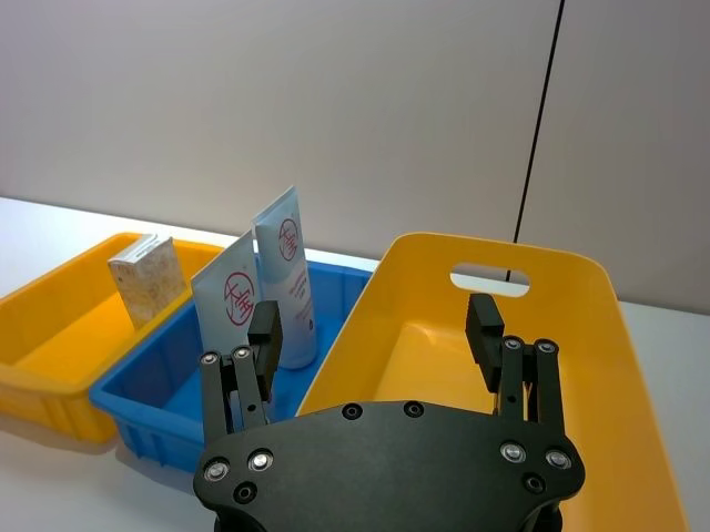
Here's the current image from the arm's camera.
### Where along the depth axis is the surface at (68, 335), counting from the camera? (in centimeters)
47.8cm

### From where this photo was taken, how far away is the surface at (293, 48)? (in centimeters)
49.9cm

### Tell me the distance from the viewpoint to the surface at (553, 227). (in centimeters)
50.8cm

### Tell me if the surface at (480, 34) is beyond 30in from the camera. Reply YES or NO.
NO

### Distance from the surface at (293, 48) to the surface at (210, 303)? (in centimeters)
35.3cm

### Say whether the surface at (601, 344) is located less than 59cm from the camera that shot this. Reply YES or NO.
YES

